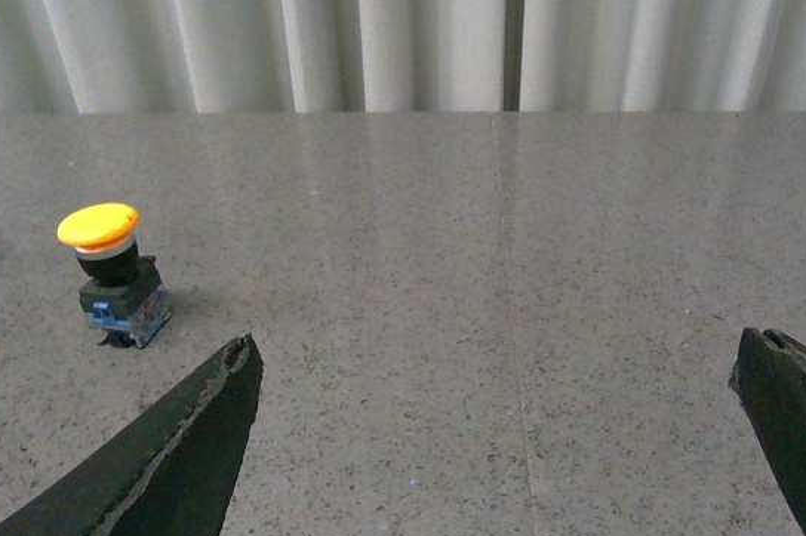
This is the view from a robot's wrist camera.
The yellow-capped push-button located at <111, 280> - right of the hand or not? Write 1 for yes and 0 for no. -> 0
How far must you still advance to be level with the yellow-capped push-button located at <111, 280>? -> Something like 175 millimeters.
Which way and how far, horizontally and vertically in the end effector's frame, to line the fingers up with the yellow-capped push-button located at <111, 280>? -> You'd move 178 millimeters left and 113 millimeters down.
